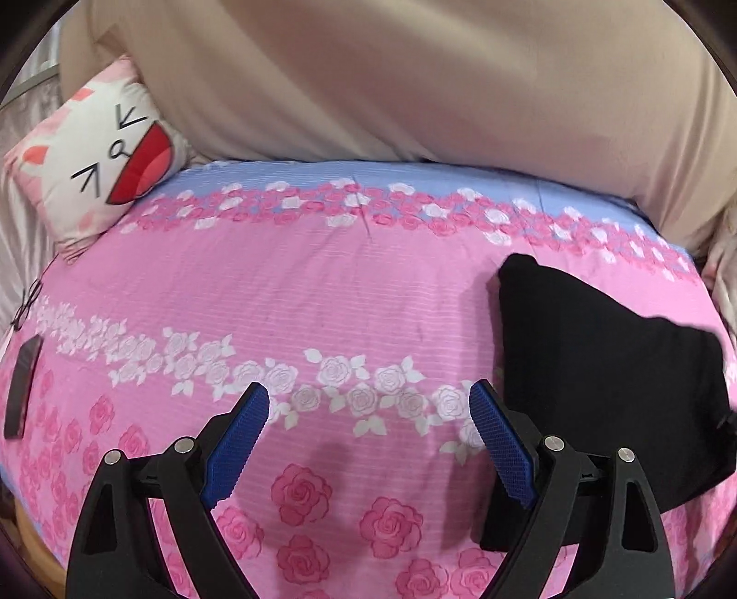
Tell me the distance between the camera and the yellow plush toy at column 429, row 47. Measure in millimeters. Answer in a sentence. This photo doesn't show any yellow plush toy.
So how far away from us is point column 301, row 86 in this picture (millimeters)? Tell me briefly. About 325 mm.
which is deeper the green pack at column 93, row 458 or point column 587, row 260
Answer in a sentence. I'd need a view that shows the green pack, and this one doesn't.
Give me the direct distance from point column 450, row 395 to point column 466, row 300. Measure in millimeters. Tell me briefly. ~94 mm
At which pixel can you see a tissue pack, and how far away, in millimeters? I can't tell, because I don't see any tissue pack.
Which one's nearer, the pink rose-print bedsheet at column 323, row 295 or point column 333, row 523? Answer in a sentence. That's point column 333, row 523.
